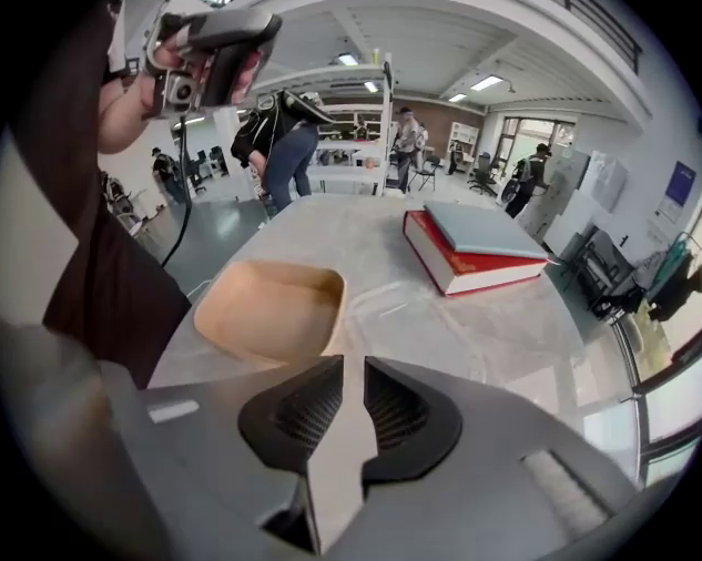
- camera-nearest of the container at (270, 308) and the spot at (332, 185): the container at (270, 308)
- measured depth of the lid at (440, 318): 19.8 centimeters
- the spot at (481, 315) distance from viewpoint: 19.8 centimeters
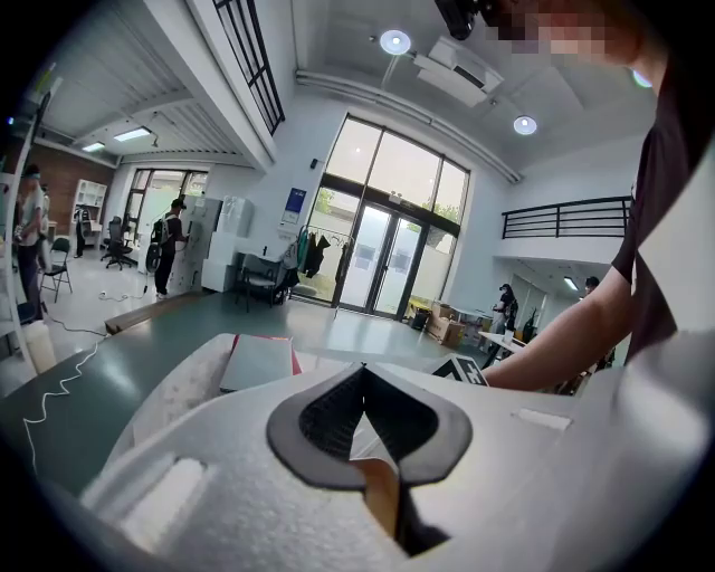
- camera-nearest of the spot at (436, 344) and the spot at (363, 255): the spot at (436, 344)
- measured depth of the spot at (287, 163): 273.2 centimeters
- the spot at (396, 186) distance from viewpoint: 342.4 centimeters
